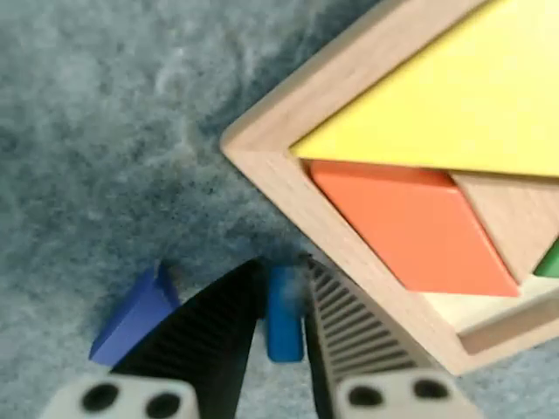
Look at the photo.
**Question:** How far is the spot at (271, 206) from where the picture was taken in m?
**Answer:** 0.102m

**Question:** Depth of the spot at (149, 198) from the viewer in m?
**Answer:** 0.100m

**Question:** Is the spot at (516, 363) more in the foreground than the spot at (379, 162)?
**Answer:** nope

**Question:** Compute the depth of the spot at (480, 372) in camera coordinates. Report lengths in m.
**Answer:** 0.148m

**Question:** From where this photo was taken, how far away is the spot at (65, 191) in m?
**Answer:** 0.098m

